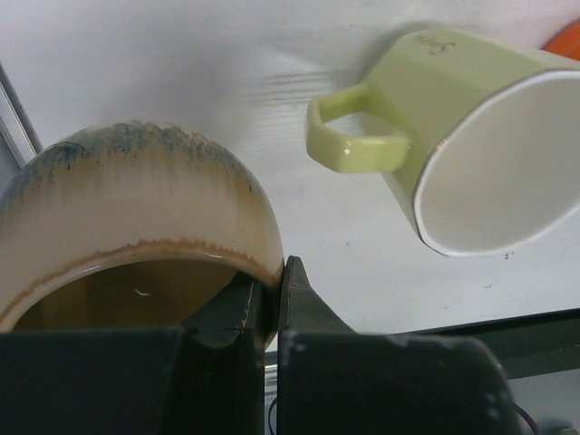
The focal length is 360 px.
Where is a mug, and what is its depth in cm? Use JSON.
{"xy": [469, 117], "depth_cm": 11.6}
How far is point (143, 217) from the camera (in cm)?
8.9
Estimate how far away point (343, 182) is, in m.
0.261
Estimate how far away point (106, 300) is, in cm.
13.8
